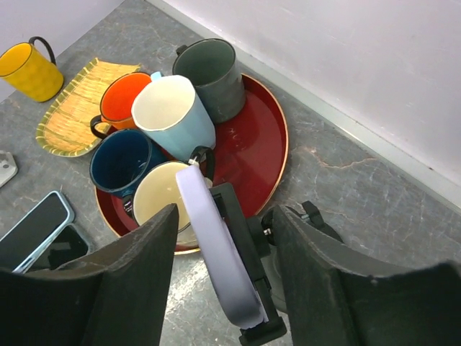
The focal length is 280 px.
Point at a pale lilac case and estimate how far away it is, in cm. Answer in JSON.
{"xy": [216, 252], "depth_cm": 11.2}
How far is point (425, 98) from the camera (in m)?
0.277
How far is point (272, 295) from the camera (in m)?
0.309
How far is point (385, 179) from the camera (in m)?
0.339
